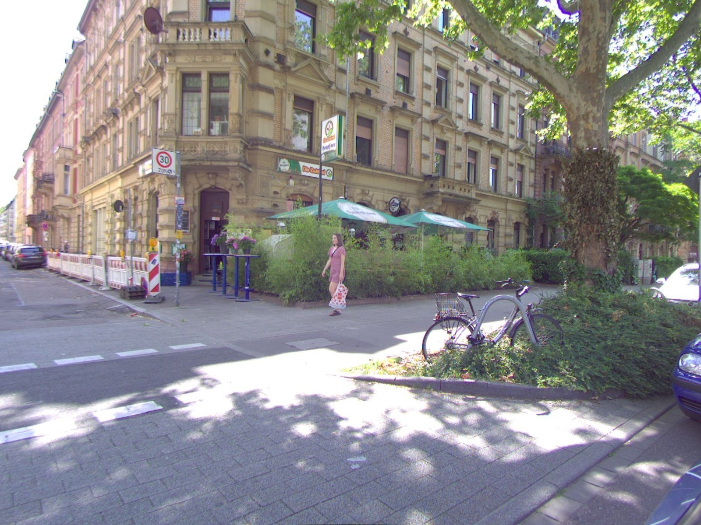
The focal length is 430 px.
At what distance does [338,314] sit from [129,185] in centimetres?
1642

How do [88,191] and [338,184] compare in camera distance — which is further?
[88,191]

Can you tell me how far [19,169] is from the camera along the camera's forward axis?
77.9 metres

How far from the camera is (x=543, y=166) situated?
98.9 feet

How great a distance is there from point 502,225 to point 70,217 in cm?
3256

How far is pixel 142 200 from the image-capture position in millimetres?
19029

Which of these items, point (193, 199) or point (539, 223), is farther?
point (539, 223)

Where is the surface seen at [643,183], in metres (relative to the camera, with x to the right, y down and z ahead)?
(17.63, -4.56, 26.13)

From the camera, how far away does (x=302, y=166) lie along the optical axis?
17.1 m

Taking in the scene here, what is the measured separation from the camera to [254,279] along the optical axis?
42.0ft

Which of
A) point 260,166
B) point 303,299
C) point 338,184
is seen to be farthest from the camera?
point 338,184

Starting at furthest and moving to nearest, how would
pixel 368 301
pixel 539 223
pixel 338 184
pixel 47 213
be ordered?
1. pixel 47 213
2. pixel 539 223
3. pixel 338 184
4. pixel 368 301

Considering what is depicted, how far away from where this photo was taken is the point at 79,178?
32.9 m

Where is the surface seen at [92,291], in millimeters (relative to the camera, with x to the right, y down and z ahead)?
(-8461, 923, 14247)

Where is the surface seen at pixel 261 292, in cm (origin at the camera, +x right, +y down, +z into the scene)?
(-250, 82, 1221)

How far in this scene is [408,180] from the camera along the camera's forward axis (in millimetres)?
21571

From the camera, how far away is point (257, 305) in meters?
10.7

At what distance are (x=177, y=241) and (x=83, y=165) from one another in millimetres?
19749

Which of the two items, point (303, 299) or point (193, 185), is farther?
point (193, 185)

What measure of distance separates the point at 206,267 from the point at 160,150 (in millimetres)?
7596

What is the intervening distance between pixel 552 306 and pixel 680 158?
48147mm

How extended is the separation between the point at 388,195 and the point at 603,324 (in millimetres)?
15678

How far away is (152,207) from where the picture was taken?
18632 millimetres
